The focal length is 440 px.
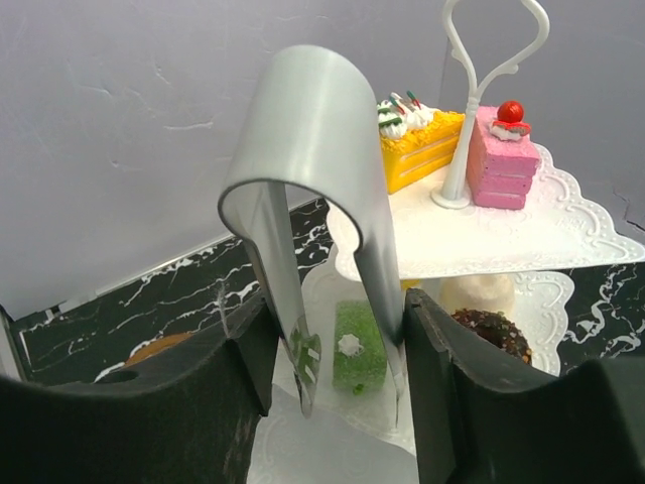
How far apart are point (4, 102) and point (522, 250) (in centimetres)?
47.5

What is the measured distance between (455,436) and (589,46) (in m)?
0.688

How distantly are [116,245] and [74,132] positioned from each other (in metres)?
0.152

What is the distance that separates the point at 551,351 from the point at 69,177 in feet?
1.662

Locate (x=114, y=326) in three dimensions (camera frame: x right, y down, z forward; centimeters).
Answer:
(-22.9, 9.3, 50.4)

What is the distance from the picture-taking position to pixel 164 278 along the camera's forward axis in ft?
1.833

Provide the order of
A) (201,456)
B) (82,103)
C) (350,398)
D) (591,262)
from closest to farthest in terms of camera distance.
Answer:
(201,456)
(591,262)
(350,398)
(82,103)

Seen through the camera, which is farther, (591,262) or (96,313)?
(96,313)

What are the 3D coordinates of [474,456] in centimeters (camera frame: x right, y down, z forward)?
(2.1, 3.0, 5.9)

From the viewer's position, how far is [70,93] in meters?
0.461

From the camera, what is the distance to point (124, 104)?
496 mm

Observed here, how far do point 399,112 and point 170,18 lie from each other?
35.4cm

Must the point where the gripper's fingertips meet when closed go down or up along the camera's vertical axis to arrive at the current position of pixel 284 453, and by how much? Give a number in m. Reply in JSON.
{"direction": "down", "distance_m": 0.166}

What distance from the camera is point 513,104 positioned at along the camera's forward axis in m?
0.227

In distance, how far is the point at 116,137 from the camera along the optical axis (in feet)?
1.669

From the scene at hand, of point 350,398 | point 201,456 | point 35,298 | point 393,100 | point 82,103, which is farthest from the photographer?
point 35,298

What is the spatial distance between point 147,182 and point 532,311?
0.462 metres

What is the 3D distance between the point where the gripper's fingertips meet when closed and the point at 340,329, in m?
0.129

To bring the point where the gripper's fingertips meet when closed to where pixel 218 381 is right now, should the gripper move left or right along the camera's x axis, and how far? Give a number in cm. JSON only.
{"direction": "left", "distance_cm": 2.6}

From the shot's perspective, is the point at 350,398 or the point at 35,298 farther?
the point at 35,298

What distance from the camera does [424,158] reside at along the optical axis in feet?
0.820

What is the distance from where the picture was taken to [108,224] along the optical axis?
556 millimetres

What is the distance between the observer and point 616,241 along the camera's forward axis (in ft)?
0.653

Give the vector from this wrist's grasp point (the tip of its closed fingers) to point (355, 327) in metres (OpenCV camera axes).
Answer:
(0.014, 0.034, 0.124)

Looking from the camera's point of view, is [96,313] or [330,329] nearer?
[330,329]

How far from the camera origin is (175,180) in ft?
1.899

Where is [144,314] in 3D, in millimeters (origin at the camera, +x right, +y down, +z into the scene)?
(-201, 82, 516)
